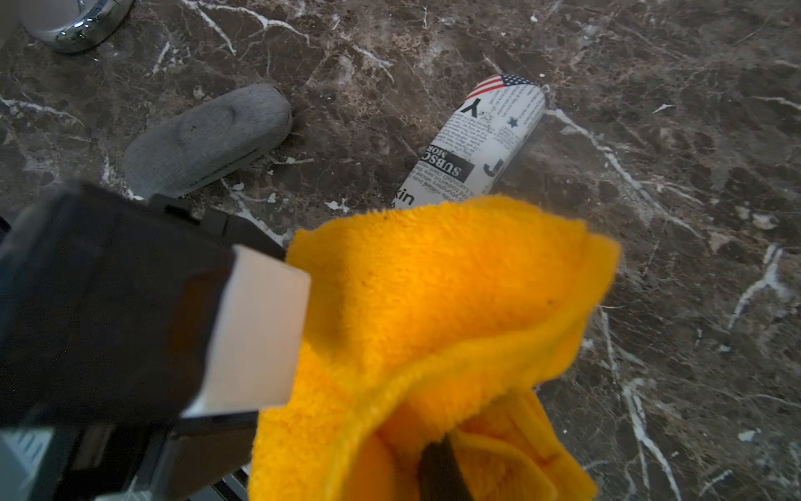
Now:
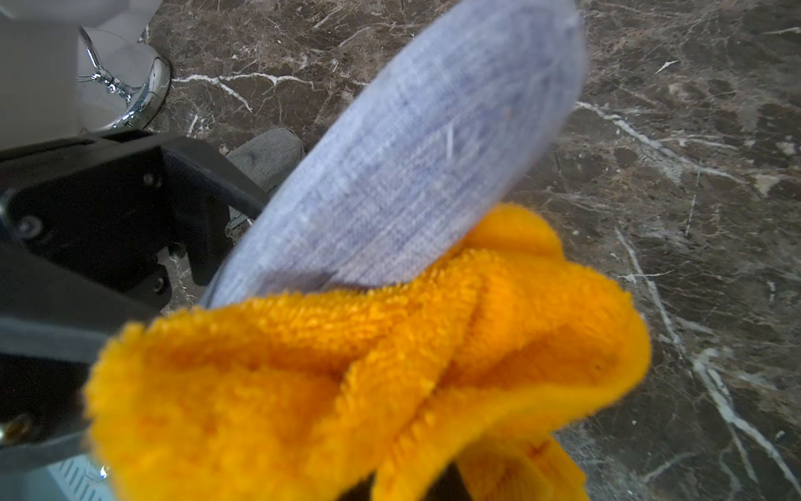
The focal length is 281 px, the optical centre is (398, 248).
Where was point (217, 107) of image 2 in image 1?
[194, 38]
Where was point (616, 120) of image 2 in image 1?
[607, 153]
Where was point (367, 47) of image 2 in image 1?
[374, 10]
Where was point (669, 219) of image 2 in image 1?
[632, 259]
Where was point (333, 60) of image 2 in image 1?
[334, 16]
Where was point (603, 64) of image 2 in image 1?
[607, 92]
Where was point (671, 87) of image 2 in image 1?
[662, 130]
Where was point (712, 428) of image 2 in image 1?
[625, 443]
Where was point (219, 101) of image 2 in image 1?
[197, 32]
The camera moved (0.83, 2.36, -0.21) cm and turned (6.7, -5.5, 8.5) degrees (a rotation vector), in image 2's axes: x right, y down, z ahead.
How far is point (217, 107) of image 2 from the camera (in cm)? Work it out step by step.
Match in image 1: (194, 38)
Lens distortion: small, but non-square pixels can throw off triangulation
Estimated depth ≈ 36.5 cm
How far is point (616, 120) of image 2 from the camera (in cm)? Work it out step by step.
Match in image 1: (607, 153)
Lens distortion: small, but non-square pixels can throw off triangulation
Estimated depth ≈ 23.2 cm
